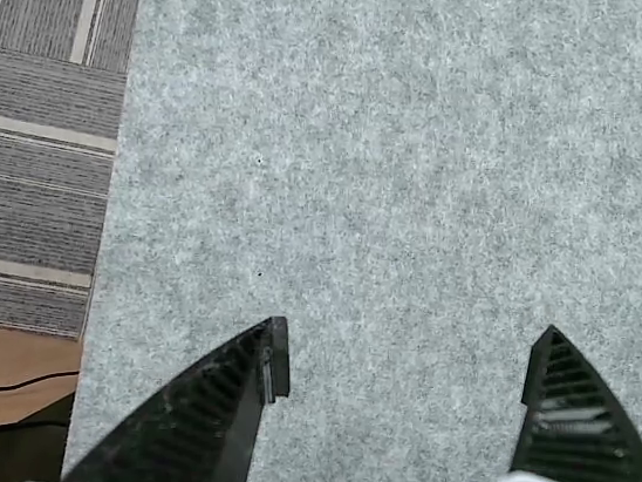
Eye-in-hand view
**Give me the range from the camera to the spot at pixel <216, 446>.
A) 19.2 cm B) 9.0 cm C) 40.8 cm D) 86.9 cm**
B

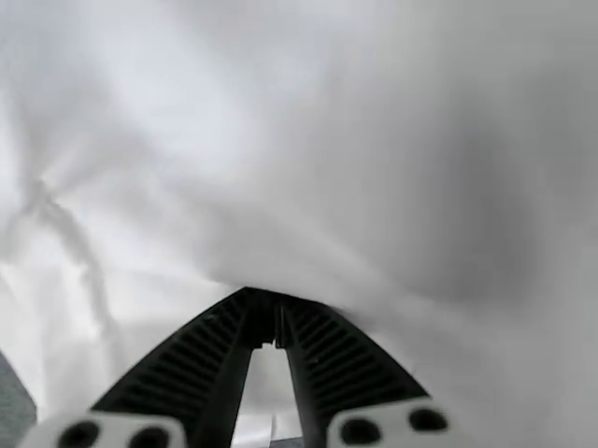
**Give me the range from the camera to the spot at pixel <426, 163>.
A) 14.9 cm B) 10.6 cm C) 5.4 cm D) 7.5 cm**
B

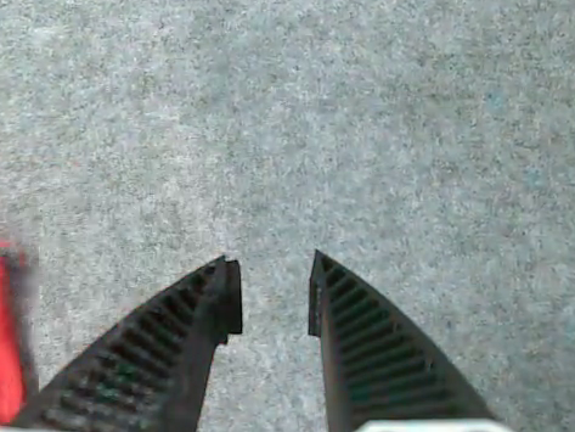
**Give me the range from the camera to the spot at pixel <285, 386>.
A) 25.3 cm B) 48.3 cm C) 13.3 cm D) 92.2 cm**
A

